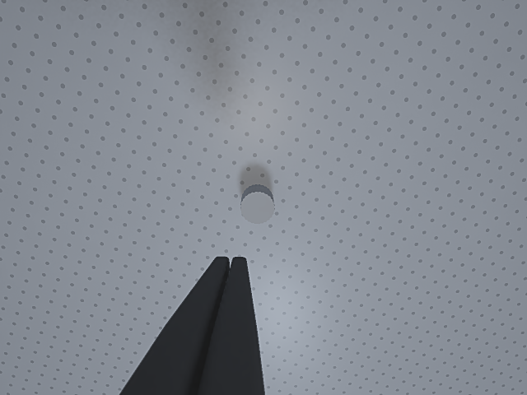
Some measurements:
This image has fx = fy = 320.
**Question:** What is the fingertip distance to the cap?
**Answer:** 0.060 m

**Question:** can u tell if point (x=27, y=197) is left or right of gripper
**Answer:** left

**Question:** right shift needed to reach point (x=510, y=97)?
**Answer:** yes

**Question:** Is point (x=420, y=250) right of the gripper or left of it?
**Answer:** right

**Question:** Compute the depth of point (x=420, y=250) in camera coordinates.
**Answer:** 0.193 m

